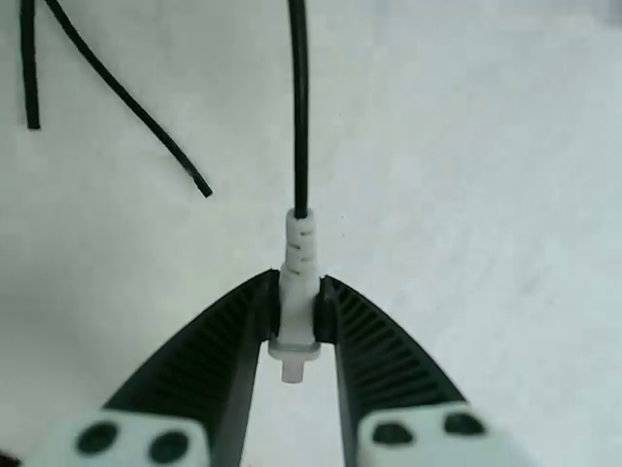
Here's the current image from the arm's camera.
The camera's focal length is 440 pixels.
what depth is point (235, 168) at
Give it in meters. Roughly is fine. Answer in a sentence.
Along the camera's viewing axis, point (235, 168) is 0.22 meters out.
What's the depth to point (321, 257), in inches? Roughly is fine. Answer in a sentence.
In this image, the depth of point (321, 257) is roughly 9 inches.
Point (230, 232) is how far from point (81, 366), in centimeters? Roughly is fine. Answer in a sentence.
Point (230, 232) lies at a distance from point (81, 366) of about 11 centimeters.
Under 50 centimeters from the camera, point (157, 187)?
yes
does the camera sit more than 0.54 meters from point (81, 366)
no
